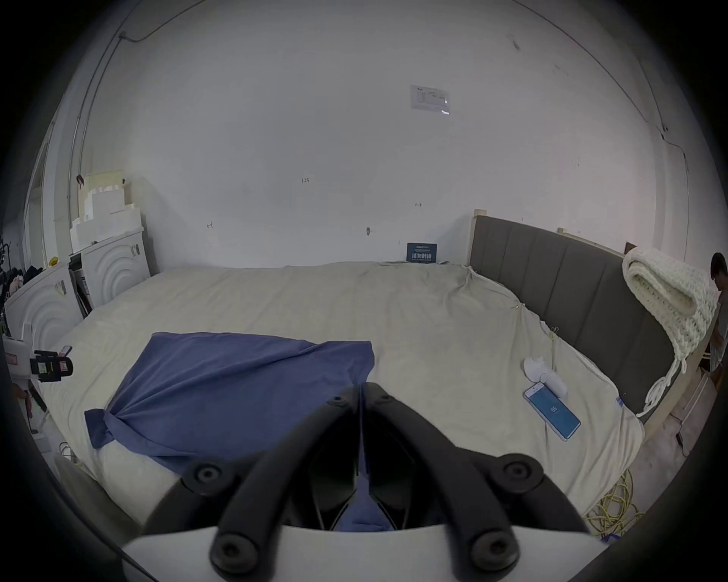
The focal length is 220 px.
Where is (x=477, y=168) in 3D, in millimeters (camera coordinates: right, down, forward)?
(653, -717, 1008)

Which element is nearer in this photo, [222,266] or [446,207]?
[446,207]

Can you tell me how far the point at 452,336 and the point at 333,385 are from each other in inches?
13.40

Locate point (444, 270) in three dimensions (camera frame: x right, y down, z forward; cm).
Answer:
(39.7, -10.3, 101.5)

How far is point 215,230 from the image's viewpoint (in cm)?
109.9

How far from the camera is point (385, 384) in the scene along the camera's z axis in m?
0.408

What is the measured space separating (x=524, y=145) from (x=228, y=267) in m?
2.054

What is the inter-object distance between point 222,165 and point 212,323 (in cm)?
99.4

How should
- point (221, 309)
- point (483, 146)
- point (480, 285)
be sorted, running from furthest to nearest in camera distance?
point (483, 146) > point (480, 285) > point (221, 309)

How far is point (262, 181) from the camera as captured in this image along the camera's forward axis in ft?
3.317

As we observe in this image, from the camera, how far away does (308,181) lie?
1030 millimetres

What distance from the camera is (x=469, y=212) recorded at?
1118mm

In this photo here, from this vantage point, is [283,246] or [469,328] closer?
[469,328]

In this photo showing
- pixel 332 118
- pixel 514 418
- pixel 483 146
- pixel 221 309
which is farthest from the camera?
pixel 483 146

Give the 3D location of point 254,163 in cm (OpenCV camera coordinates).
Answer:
(-61.1, -71.4, 96.4)

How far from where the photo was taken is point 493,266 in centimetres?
87.3

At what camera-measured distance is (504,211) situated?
1.110m

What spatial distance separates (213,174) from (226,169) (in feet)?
0.329

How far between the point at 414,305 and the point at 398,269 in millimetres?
368

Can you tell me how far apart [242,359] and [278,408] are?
0.550 ft

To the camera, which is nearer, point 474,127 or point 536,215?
point 474,127

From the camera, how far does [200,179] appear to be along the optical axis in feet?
3.137

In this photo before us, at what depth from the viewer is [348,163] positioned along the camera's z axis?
3.294 ft
